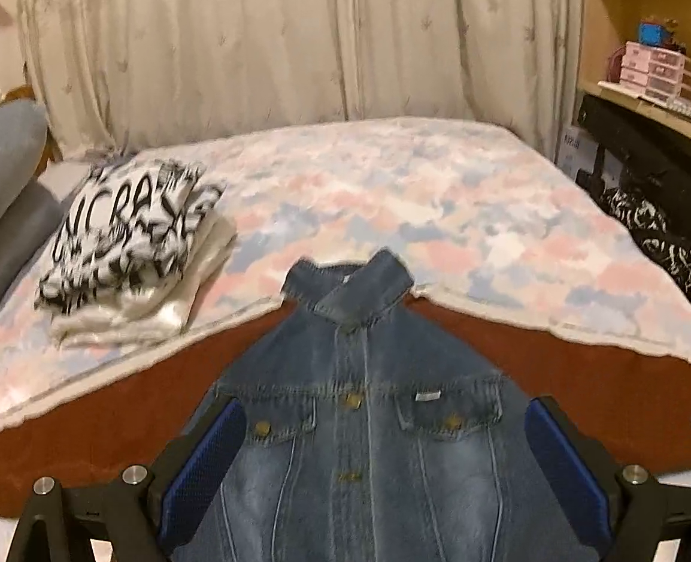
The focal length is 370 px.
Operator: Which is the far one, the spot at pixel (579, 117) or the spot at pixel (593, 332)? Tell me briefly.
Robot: The spot at pixel (579, 117) is farther.
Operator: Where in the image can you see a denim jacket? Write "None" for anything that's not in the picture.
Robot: (372, 452)
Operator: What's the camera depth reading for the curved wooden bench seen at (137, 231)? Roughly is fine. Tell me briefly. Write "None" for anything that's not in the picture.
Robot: None
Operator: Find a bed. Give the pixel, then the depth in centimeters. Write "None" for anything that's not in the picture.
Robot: (426, 212), 82 cm
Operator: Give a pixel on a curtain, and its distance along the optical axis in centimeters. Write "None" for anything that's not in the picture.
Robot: (300, 15), 120 cm
